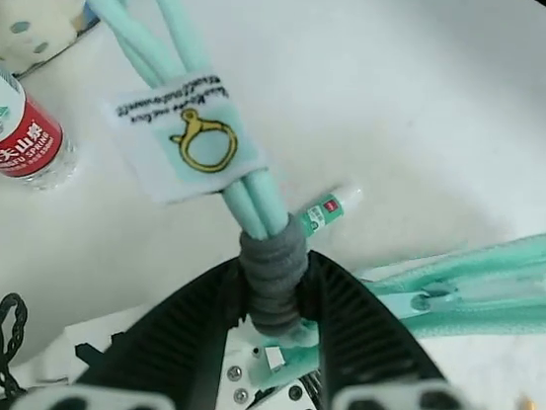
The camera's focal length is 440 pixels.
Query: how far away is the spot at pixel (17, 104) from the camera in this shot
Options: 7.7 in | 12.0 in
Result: 12.0 in
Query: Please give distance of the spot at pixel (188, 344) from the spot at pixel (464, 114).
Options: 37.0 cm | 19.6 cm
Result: 37.0 cm
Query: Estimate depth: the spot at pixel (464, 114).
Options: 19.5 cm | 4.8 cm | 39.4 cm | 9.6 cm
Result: 39.4 cm
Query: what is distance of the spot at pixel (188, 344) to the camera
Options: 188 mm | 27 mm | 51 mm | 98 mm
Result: 98 mm
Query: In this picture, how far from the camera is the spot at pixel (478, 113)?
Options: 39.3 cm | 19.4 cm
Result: 39.3 cm
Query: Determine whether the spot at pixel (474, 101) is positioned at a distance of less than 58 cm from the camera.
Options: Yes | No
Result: Yes
